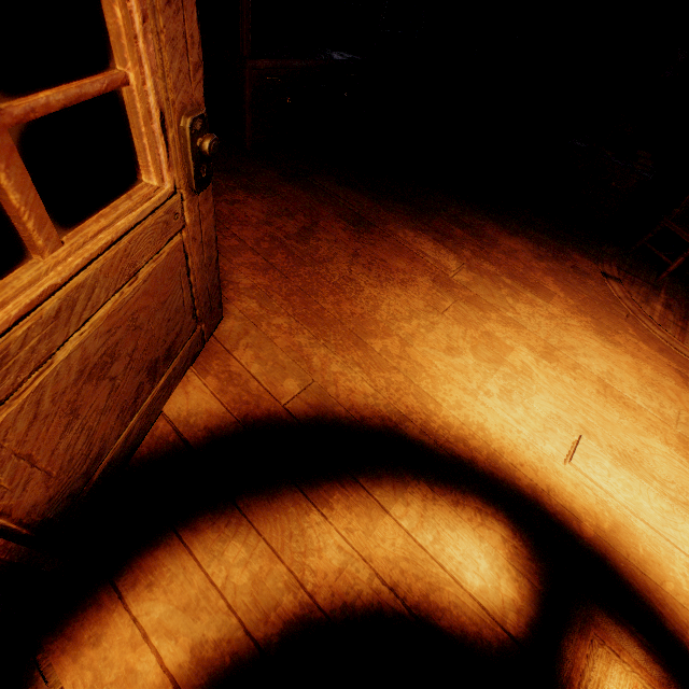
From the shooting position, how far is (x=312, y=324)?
2357mm

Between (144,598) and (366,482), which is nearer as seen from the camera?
(144,598)

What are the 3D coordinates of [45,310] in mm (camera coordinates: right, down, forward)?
(-781, -89, 900)

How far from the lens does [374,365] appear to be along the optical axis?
2246 millimetres

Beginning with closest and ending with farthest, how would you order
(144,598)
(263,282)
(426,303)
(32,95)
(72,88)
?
(32,95)
(72,88)
(144,598)
(263,282)
(426,303)

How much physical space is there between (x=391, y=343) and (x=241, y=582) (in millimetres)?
1581

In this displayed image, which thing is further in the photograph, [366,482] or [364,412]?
[364,412]

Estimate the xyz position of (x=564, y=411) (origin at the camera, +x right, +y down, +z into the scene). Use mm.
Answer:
(1497, 457, 2342)

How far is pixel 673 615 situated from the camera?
1663 millimetres

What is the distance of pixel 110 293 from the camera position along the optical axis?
1.12 metres

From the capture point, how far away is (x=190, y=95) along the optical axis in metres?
1.21

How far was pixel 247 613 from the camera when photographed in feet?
4.39

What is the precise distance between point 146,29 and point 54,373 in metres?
0.99

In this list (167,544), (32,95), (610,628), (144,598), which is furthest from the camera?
(610,628)

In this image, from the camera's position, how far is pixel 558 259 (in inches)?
145

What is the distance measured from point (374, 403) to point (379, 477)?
44cm

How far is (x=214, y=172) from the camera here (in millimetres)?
3334

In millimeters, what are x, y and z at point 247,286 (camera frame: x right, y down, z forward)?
(-694, -410, 2453)

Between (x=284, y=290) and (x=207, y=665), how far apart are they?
2008 millimetres

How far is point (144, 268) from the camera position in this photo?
128cm

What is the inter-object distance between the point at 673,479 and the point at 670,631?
92 cm

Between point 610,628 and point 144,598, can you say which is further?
point 610,628

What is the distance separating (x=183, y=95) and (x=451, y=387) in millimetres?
2013
